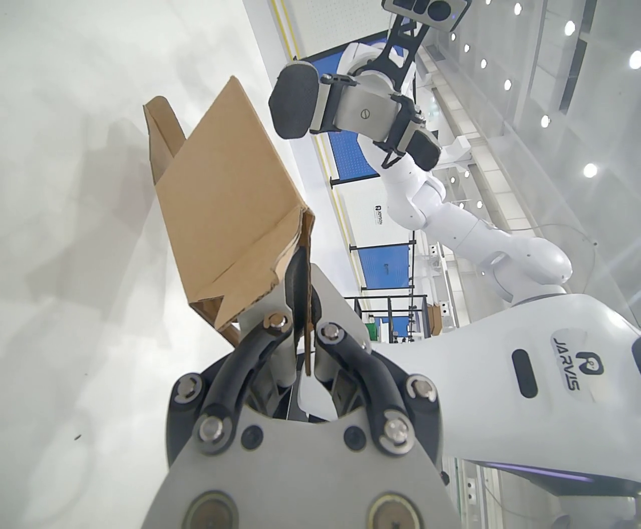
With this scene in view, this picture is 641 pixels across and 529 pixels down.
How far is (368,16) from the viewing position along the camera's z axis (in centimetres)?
198.5

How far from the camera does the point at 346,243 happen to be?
400.7 cm

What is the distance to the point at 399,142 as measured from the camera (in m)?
0.22

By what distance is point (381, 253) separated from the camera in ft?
13.29

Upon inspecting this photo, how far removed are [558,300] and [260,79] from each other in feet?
2.16

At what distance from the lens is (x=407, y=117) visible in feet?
0.68

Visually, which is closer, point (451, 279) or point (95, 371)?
point (95, 371)

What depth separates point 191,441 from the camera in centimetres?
5.5

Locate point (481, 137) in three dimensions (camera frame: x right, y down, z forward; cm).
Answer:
(360.2, -270.7, 473.8)

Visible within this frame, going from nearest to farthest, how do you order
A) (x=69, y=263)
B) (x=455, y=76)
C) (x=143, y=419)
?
(x=69, y=263) < (x=143, y=419) < (x=455, y=76)

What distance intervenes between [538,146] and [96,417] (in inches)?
222.47

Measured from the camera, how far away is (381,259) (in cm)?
412.7

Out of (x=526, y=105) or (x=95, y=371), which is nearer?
(x=95, y=371)

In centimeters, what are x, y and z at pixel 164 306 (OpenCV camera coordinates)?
(-14.1, 3.8, 23.6)

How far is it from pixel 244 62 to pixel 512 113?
5.79 m

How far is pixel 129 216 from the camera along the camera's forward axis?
0.21 metres

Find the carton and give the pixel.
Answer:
(225, 200)

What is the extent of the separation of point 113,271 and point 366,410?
0.715 feet
